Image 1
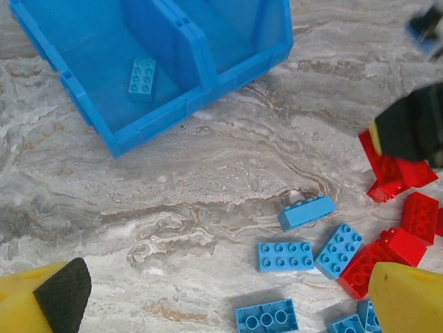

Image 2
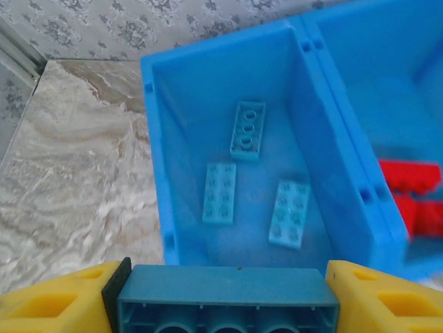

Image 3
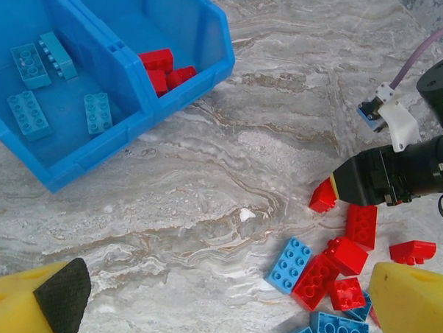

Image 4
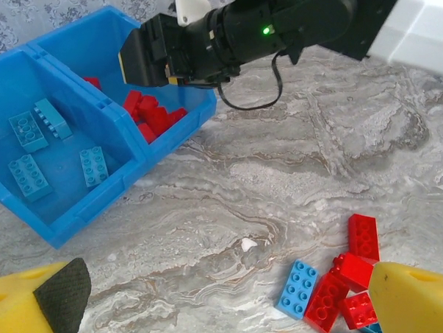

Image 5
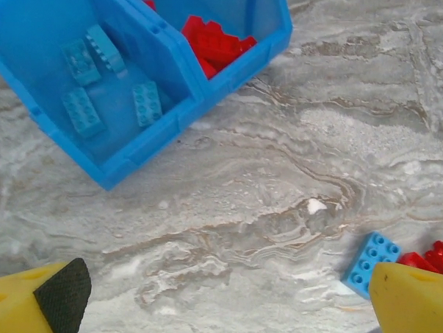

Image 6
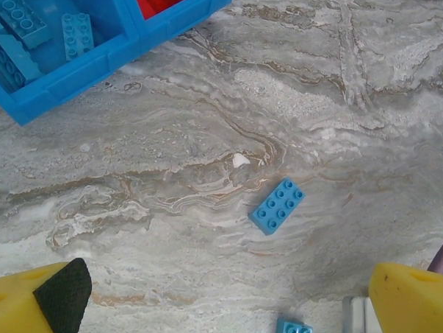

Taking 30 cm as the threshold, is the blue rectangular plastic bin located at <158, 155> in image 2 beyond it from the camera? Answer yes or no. No
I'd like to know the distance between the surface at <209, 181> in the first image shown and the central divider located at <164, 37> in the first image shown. About 20.2 cm
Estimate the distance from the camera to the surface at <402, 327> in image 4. About 7.6 cm
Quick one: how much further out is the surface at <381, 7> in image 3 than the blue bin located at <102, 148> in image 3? About 30.9 cm
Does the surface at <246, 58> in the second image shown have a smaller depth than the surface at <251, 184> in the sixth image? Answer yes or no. Yes
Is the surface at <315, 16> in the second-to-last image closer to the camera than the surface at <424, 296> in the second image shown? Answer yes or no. No
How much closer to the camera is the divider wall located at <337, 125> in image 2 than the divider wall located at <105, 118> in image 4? 14.3 cm
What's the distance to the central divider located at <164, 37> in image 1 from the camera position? About 38.8 cm
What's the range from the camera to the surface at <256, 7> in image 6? About 43.6 cm
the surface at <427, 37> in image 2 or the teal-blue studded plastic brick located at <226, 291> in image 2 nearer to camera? The teal-blue studded plastic brick located at <226, 291> in image 2
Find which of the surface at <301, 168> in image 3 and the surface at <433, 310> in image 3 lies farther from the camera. The surface at <301, 168> in image 3
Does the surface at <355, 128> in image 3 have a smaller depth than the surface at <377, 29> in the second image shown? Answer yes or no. No
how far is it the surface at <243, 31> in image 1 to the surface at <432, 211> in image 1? About 39.1 cm
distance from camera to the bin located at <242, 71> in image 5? About 35.7 cm
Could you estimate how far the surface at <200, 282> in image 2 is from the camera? About 8.0 cm
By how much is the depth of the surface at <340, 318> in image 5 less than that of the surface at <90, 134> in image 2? 9.1 cm
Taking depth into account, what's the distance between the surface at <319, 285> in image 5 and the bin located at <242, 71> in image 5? About 26.2 cm
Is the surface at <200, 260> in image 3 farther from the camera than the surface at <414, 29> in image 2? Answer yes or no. Yes
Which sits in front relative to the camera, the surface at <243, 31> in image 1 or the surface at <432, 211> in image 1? The surface at <432, 211> in image 1
